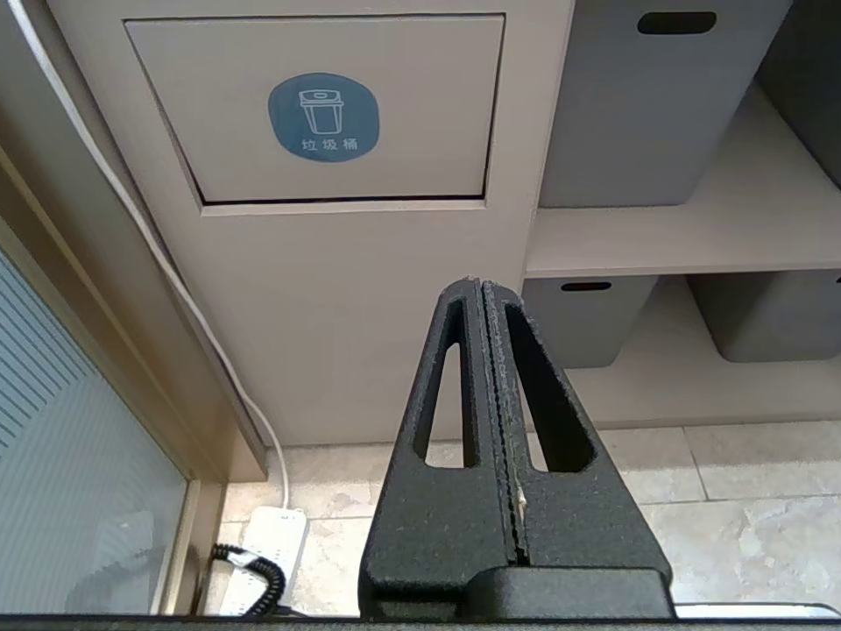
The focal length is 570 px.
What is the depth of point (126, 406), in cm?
68.7
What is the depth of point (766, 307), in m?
0.95
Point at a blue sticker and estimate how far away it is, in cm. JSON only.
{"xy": [322, 108], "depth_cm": 51.2}
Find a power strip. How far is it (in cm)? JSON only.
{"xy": [276, 527], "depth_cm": 92.0}
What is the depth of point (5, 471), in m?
0.48
